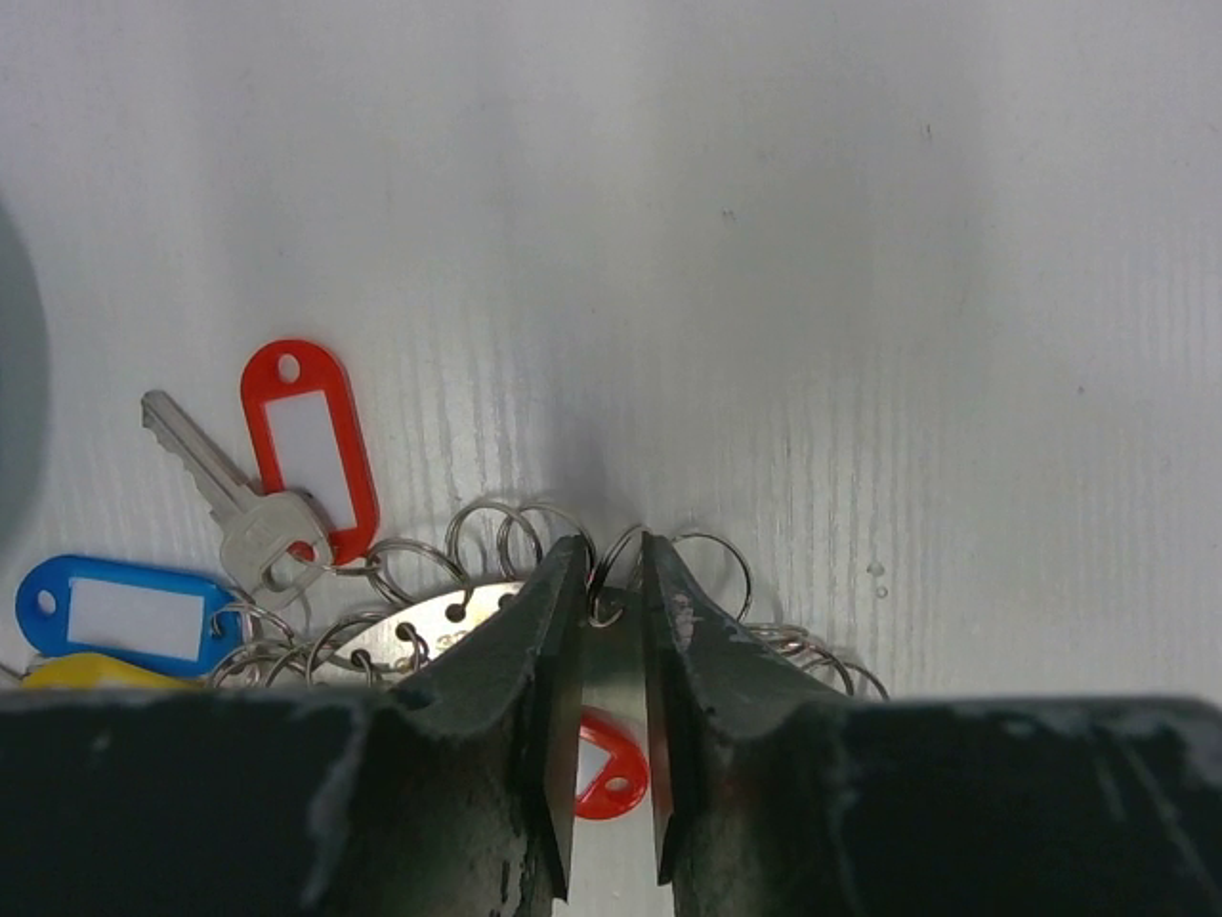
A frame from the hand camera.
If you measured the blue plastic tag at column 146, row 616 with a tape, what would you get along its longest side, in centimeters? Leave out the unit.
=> 4.9
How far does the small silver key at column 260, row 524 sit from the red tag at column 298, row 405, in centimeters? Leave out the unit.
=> 2.7
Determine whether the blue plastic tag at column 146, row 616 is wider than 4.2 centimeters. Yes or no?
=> No
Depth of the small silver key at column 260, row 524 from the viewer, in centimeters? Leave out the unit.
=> 15.9
